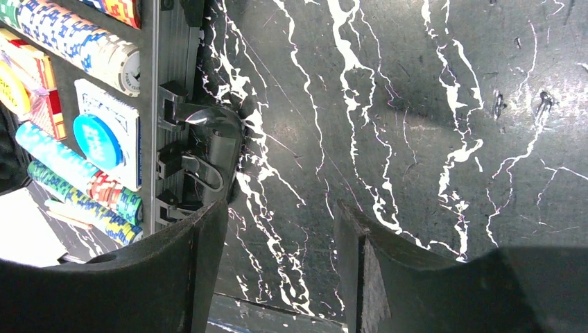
Counting only the direction the gripper points, the blue round disc is ahead of the jaw tips by 0.098m.
Seen from the wrist camera, the blue round disc is offset from the fingertips by 0.156m to the left.
